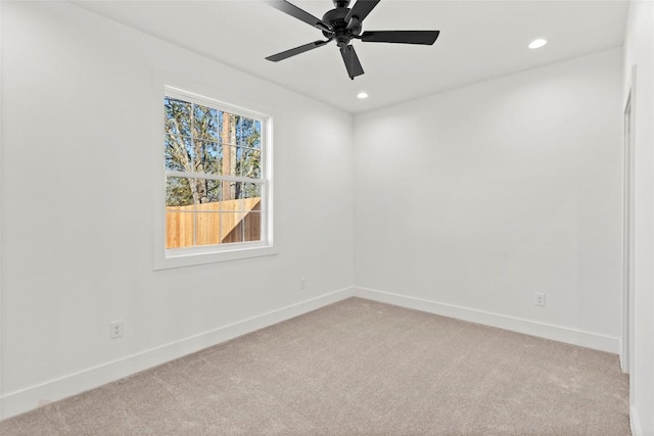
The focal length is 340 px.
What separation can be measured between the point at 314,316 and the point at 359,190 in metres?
1.82

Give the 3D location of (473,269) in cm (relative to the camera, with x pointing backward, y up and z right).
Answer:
(-371, -57, 162)

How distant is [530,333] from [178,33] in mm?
4157

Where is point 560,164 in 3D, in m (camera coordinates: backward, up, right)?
(-3.12, 0.49, 2.18)

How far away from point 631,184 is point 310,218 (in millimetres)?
2949

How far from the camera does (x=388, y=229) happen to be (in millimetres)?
4418

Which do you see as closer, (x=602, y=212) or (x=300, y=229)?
(x=602, y=212)

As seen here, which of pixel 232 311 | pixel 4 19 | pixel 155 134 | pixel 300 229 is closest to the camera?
pixel 4 19

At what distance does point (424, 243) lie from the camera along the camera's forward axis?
4.09 metres

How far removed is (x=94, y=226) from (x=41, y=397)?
3.70 feet

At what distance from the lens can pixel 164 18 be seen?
2.45 metres

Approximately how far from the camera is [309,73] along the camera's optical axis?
338cm

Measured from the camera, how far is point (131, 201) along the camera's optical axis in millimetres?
2580

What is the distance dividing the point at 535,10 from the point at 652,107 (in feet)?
4.38

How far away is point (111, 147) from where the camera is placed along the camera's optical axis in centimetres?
246

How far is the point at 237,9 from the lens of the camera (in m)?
2.33

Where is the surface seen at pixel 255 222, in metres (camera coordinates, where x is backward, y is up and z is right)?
(-3.66, -0.04, -0.78)

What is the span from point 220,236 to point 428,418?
235 cm

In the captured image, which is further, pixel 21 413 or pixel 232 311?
pixel 232 311

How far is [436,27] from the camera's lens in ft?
8.25

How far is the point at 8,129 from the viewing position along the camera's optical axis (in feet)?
6.62

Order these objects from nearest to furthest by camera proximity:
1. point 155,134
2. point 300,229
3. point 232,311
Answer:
point 155,134, point 232,311, point 300,229

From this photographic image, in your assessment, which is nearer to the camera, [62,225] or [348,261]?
[62,225]
